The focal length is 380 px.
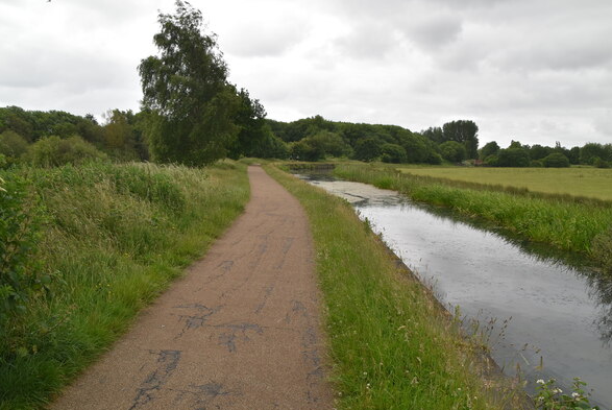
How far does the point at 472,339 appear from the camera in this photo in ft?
14.1

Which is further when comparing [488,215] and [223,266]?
[488,215]

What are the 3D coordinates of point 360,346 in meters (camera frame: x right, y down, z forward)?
(0.53, 1.37, 3.62)

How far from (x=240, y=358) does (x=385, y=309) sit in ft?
6.24

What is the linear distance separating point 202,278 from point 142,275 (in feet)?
3.14

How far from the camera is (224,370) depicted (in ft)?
10.9

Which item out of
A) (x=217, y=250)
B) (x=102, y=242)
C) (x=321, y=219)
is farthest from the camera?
(x=321, y=219)

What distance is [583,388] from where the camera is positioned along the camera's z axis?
445 cm

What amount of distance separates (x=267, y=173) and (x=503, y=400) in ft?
116

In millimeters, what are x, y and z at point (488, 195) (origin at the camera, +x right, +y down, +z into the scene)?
(8828, -452, 17926)

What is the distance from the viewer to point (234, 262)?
6.81 metres

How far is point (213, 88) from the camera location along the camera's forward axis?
85.9 feet

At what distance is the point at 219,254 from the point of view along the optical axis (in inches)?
288

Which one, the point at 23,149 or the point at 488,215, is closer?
the point at 488,215

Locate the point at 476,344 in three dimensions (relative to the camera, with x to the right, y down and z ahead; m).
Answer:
(1.97, 1.61, 4.27)

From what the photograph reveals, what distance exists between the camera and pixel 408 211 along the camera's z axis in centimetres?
1879

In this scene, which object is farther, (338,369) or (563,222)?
(563,222)

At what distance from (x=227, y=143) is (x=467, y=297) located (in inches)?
893

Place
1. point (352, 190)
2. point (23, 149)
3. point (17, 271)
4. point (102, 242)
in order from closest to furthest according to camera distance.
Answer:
point (17, 271) → point (102, 242) → point (352, 190) → point (23, 149)

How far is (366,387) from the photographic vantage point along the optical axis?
298 centimetres

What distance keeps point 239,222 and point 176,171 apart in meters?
3.98

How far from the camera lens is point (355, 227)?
977cm

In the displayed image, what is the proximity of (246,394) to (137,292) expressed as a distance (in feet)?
7.66
